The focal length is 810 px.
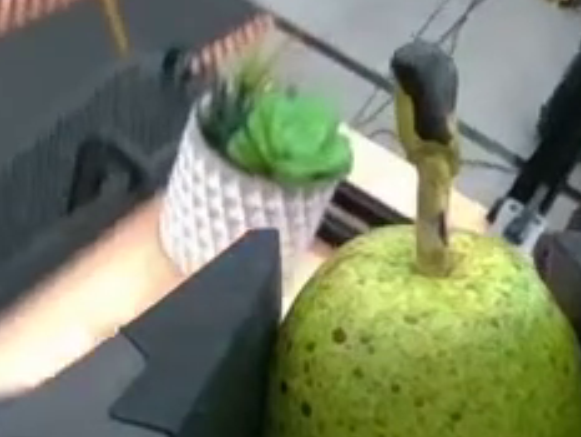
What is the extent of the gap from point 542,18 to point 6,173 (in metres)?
2.777

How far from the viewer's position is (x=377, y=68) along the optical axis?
2.673 metres

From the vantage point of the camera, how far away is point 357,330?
0.085 metres

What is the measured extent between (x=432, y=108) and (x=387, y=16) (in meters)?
3.003

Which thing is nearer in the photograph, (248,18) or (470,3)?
(248,18)

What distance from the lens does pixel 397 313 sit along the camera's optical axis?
0.085 metres

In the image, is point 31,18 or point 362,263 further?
point 31,18

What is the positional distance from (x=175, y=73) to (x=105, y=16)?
1.207m

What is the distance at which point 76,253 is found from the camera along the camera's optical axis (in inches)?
25.85

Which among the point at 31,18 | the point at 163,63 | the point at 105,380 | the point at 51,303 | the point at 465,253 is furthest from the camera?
the point at 31,18

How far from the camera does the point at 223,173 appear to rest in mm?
610

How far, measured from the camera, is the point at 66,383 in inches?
2.75

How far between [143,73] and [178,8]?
136.6 centimetres

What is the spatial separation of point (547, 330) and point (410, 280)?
1.6 cm

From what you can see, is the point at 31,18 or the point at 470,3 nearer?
the point at 31,18

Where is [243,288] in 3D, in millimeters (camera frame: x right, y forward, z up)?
(-5, 90, -7)

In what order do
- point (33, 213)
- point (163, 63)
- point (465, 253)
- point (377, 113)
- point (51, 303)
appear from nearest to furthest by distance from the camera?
1. point (465, 253)
2. point (51, 303)
3. point (33, 213)
4. point (163, 63)
5. point (377, 113)

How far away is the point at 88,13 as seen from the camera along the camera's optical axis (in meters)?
2.393

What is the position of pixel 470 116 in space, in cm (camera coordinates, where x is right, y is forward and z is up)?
(60.2, 265.7, 34.3)

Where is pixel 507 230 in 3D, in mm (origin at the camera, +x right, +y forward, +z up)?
(221, 817, -12)

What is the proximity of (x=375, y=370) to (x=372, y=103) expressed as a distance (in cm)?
249.5

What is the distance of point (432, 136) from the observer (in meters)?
0.089

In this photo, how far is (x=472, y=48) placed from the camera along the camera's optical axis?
2984 millimetres
